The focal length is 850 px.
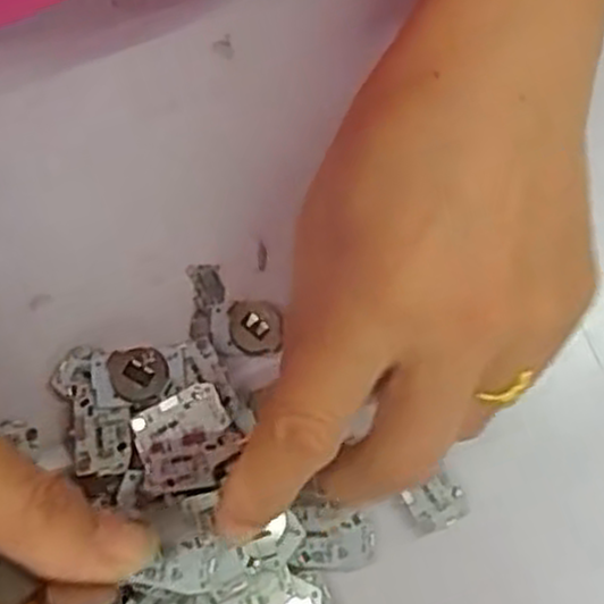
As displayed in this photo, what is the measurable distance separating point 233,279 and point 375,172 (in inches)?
4.14

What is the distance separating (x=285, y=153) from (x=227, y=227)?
35 millimetres

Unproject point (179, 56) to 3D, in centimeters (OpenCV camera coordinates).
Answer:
(-4.8, -9.7, 32.4)

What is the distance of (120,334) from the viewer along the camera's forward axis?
303mm

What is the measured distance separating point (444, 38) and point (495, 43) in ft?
0.044

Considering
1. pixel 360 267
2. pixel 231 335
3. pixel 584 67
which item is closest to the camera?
pixel 360 267

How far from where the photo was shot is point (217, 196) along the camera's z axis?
1.028ft

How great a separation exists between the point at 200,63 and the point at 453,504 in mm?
185

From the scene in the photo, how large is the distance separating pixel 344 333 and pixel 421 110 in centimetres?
6.0

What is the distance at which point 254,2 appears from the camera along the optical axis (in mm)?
328

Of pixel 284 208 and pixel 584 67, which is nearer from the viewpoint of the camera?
pixel 584 67

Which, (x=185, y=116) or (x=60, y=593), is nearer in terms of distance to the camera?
(x=60, y=593)

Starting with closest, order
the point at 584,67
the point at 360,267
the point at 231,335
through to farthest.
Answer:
the point at 360,267 → the point at 584,67 → the point at 231,335

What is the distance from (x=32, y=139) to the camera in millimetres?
318

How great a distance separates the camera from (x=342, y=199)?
22.1 cm

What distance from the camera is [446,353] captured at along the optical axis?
0.701 ft

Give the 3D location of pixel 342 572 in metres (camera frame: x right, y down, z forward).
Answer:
(0.013, 0.084, 0.286)

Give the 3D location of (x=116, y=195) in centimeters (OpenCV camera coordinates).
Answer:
(-6.9, -4.0, 31.4)

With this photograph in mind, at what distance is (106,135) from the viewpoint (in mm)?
318

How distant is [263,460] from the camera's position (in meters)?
0.224

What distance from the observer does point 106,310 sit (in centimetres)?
30.4

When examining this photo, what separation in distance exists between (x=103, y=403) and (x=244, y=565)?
68 millimetres

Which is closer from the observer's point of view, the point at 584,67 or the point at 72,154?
the point at 584,67
